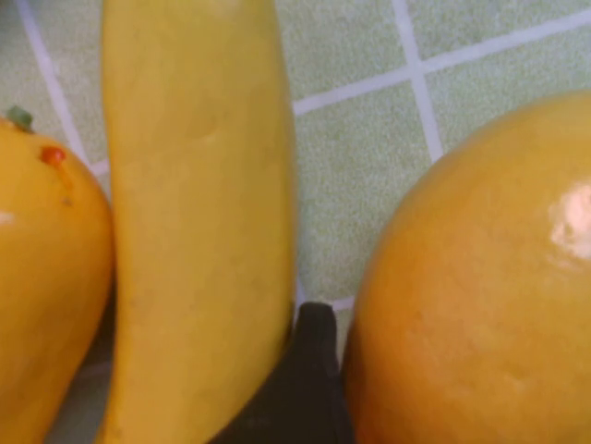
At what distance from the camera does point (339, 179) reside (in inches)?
5.11

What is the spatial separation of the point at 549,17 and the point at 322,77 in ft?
0.160

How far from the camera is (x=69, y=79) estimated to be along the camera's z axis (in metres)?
0.131

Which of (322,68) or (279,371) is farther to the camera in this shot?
(322,68)

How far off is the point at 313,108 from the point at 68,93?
58 mm

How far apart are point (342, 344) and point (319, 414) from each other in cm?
7.0

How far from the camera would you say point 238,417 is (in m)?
0.068

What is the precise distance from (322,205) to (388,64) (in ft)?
0.114

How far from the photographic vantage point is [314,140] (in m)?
0.128

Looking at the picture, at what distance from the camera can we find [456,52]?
0.121m

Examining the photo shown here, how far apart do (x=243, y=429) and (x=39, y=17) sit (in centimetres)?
11.0

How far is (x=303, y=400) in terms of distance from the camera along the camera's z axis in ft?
0.240

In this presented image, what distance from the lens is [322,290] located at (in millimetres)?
136

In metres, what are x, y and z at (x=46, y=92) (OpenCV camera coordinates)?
(-0.058, -0.032, 0.133)

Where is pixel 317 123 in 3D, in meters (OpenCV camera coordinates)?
(0.006, -0.024, 0.128)

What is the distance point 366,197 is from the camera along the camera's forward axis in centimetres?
13.0

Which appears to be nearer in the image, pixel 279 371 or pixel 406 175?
pixel 279 371

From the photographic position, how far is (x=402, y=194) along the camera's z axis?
0.129m

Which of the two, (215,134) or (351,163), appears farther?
(351,163)

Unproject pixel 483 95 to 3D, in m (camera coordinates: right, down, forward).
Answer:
(0.042, -0.029, 0.123)
